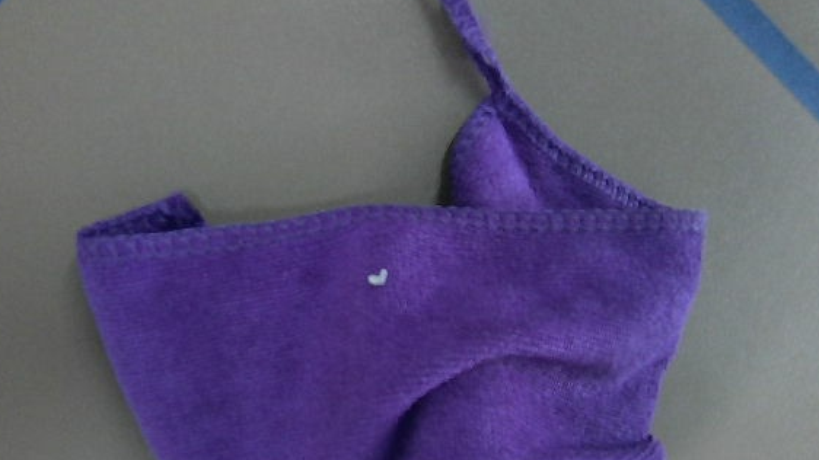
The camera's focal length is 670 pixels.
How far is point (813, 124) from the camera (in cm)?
19.9
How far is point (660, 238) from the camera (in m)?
0.168
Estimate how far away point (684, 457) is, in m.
0.207
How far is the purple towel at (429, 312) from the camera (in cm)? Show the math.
True span ≈ 14.7 cm
Opposite edges: (93, 312), (687, 312)
Span in the image = 687 − 93 = 594 px
Distance = focal length × true span ÷ span in the image = 670 × 14.7 ÷ 594 = 16.6 cm
